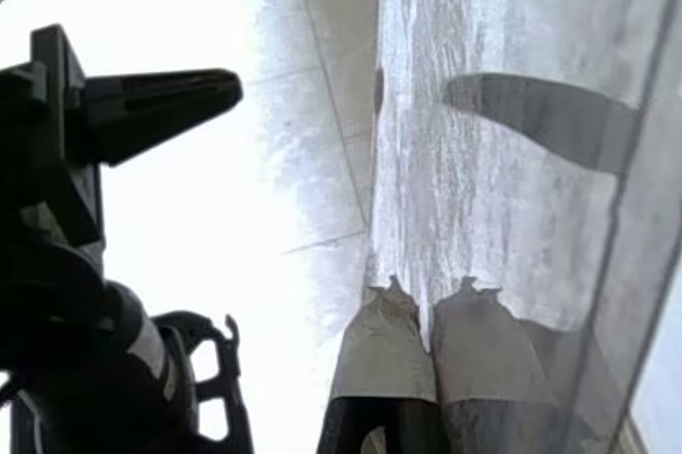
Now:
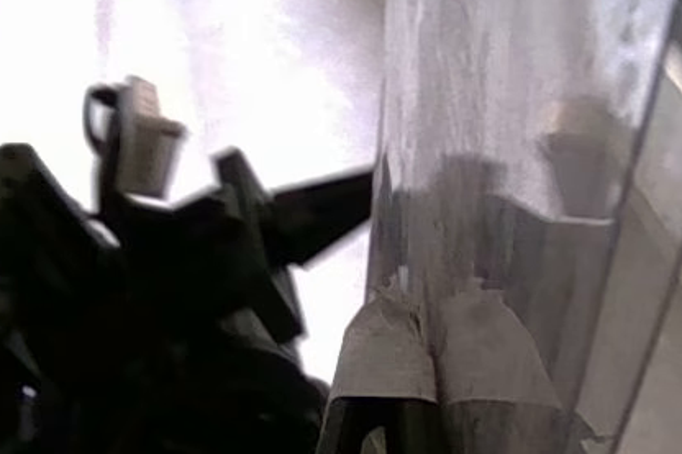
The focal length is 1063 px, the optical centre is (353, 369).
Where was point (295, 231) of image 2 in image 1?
[103, 125]
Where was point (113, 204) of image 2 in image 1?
out of view
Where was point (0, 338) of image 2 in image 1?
out of view
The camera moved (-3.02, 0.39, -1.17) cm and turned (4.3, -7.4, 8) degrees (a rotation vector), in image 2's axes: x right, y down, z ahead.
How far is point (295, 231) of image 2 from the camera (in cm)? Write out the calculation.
Match in image 1: (103, 125)
Lens distortion: small
Without the rotation = (103, 125) rotated by (-4.3, 7.4, -8) degrees = (222, 238)
Shift in x = 222 − 295 = -73 px
Pixels from centre = 222 − 353 = -131 px
Depth = (focal length × move right − pixels from centre × move ahead) ÷ shift = (1063 × (-3.02) − (-131) × (-1.17)) ÷ (-73) = (-3210.26 − 153.27) ÷ (-73) = -3363.53 ÷ (-73) = 46.1 cm
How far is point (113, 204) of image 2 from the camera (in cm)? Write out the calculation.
Match in image 1: out of view, so can't triangulate
Depth ≈ 43.0 cm
